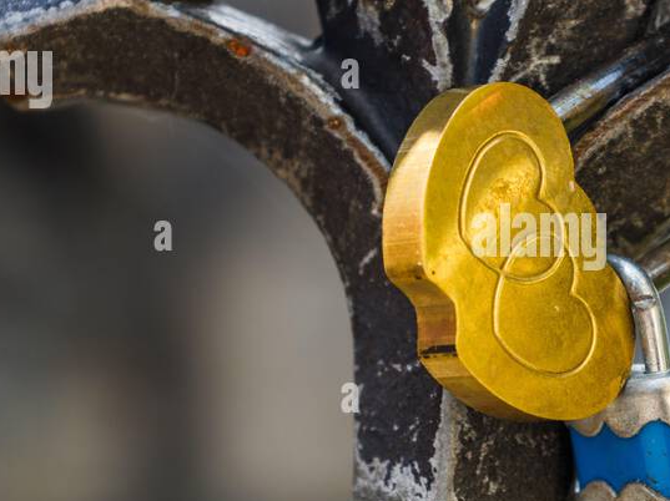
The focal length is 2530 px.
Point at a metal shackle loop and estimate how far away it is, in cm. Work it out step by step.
Location: (645, 314)
Edge pixels: (625, 258), (666, 373)
Apparent span = sqrt((666 - 625)**2 + (373 - 258)**2) = 122 px
Real span ~ 2.1 cm
Depth = focal length * real span / apparent span = 2530 * 2.1 / 122 = 43.5 cm
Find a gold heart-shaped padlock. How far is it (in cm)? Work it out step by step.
Location: (505, 258)
Edge pixels: (447, 92), (560, 416)
Apparent span = sqrt((560 - 447)**2 + (416 - 92)**2) = 343 px
Real span ~ 5.6 cm
Depth = focal length * real span / apparent span = 2530 * 5.6 / 343 = 41.3 cm
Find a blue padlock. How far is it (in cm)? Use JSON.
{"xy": [646, 439], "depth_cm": 42.4}
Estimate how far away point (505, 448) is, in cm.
44.4
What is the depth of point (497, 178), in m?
0.41
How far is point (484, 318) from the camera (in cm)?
40.6
